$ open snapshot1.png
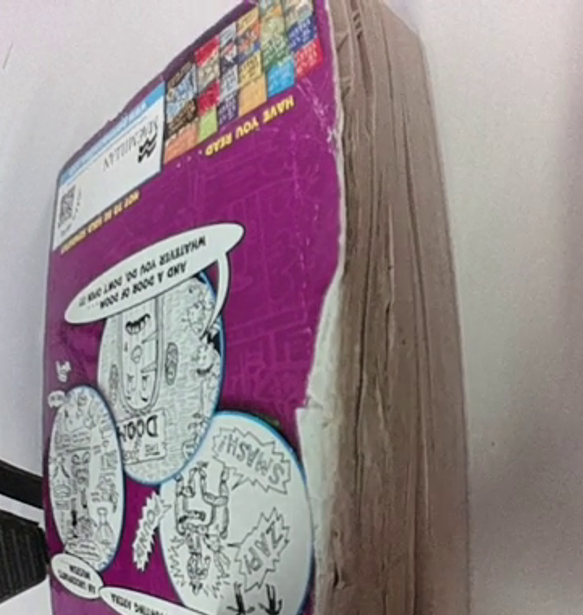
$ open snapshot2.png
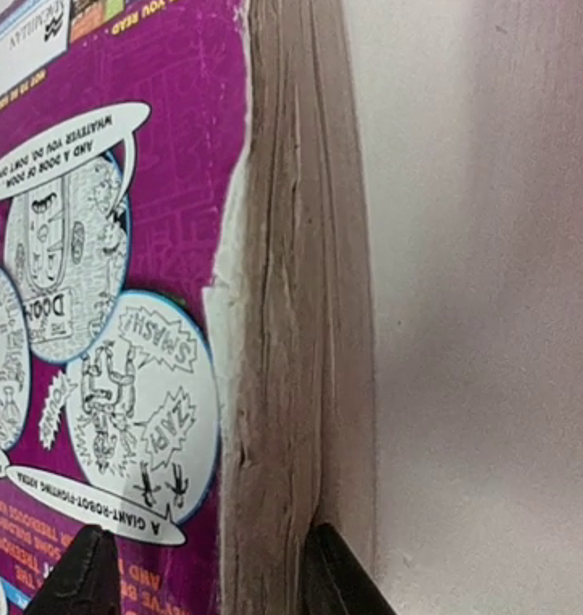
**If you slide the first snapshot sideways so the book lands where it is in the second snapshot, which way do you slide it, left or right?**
left

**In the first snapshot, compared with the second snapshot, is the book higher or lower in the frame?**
lower

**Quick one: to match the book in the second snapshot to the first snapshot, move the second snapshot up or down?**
down

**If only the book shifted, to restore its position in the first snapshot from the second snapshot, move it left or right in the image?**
right

